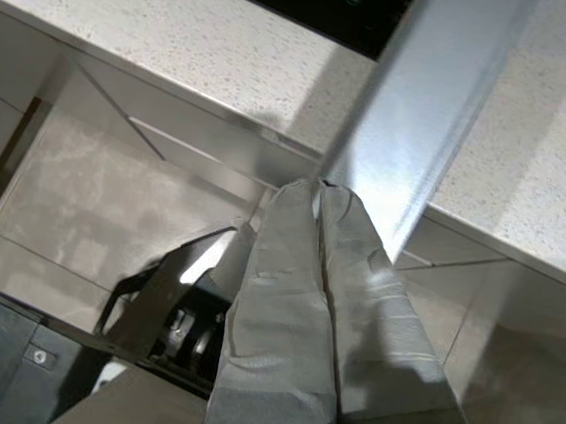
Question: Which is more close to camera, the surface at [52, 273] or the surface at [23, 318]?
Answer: surface at [23, 318]

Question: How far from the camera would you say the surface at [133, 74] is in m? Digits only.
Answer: 0.48

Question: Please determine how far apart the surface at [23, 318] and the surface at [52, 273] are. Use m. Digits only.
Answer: 0.84

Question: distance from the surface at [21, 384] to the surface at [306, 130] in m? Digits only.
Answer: 0.34

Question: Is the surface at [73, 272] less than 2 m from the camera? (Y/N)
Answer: Y

